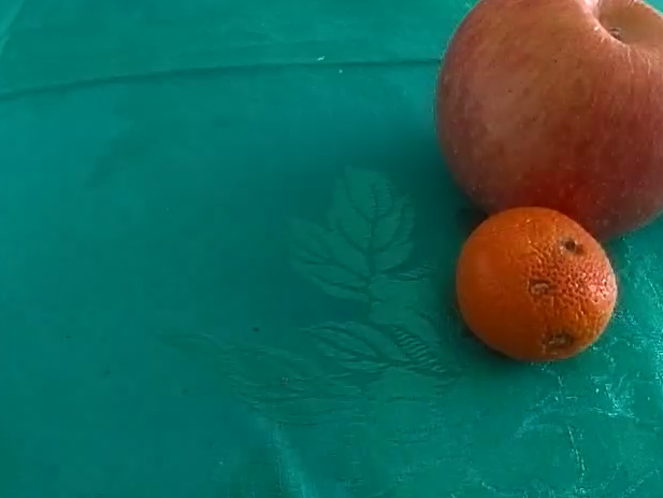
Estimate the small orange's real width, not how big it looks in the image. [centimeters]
Close to 3.3 centimetres.
